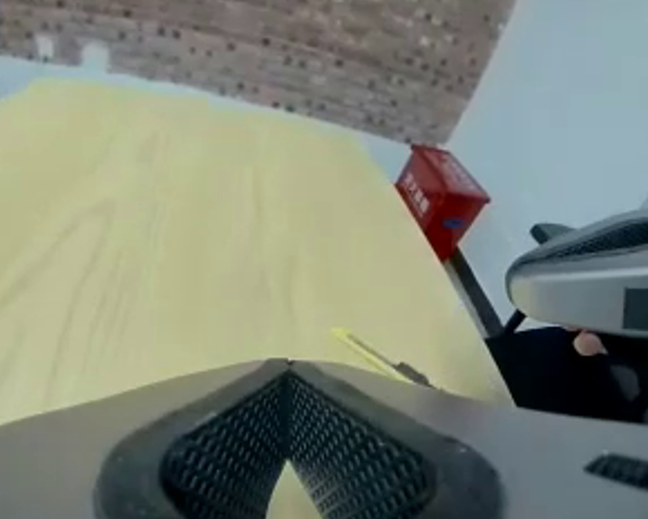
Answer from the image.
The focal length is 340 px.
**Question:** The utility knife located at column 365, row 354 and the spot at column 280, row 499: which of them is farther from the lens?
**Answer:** The utility knife located at column 365, row 354

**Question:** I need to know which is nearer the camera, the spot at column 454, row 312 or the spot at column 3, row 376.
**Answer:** The spot at column 3, row 376

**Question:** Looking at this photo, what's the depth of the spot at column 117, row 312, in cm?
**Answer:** About 20.4 cm

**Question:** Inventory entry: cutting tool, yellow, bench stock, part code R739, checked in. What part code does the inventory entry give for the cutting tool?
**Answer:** R739

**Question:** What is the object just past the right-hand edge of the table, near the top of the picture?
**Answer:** It is a red box with white writing on its side.

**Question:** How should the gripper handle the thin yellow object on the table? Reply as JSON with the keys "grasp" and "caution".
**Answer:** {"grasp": "close the fingers across the narrow width of its body", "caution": "treat it as possibly sharp and keep its ends away from people"}

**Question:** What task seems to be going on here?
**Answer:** Picking up the yellow tool from the table

